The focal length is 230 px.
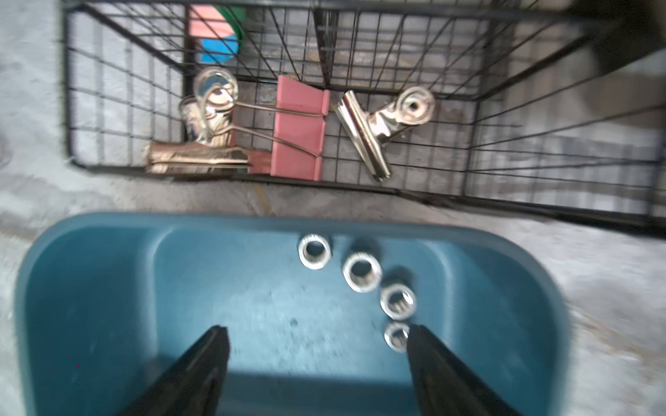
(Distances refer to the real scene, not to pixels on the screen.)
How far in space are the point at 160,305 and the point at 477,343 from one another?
0.22 m

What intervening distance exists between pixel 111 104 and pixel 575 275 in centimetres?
33.7

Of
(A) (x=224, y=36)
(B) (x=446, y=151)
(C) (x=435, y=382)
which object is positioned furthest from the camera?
(B) (x=446, y=151)

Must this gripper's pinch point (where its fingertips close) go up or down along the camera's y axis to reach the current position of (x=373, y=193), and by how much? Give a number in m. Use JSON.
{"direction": "up", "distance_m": 0.058}

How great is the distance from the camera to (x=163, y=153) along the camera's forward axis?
12.2cm

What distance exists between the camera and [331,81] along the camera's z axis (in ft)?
0.49

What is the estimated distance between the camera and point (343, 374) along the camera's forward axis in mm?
170

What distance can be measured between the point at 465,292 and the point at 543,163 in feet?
0.30

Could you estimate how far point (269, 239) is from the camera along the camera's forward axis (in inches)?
6.37

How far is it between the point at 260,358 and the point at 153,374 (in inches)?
3.23

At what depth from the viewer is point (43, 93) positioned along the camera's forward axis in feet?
0.55

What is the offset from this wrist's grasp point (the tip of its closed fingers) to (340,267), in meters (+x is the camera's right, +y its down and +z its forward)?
(0.013, -0.011, 0.066)

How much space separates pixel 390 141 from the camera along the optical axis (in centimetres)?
14.7

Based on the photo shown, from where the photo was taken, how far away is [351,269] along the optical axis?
158 mm

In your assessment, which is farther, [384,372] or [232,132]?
[384,372]

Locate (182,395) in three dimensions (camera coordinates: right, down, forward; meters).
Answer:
(-0.038, 0.049, 0.065)

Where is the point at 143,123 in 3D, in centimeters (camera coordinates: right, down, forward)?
(-12.4, -5.4, 16.4)

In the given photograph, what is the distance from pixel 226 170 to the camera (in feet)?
0.45

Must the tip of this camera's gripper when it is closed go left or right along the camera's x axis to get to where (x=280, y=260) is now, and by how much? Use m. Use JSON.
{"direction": "left", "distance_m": 0.029}

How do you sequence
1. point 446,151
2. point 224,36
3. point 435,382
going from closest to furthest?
1. point 435,382
2. point 224,36
3. point 446,151

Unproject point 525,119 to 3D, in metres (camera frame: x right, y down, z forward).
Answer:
(0.124, -0.049, 0.141)

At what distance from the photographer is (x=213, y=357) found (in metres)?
0.08

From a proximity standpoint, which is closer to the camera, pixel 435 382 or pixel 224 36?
pixel 435 382

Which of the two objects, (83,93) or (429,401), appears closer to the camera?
(429,401)

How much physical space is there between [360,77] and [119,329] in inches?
8.84

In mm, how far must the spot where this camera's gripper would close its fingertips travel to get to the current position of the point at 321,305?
72

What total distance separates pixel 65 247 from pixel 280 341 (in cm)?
13.4
